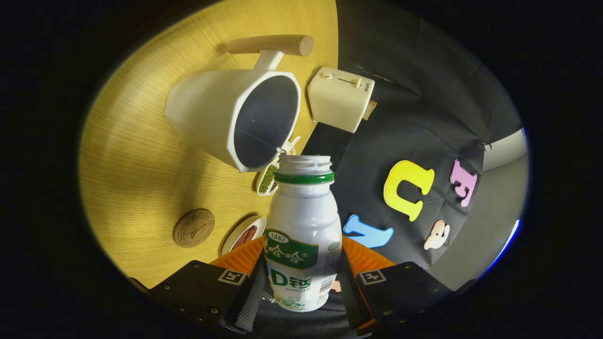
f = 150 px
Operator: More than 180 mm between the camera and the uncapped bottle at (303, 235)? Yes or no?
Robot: No
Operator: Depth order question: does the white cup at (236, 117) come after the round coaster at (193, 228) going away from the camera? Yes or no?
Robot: No
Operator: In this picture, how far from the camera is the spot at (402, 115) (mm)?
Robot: Depth: 772 mm.
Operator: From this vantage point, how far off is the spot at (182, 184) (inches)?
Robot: Roughly 5.8 in.
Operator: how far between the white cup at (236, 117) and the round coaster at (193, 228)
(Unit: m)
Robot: Estimated: 0.229 m.
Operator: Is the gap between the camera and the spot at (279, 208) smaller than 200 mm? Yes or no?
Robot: Yes
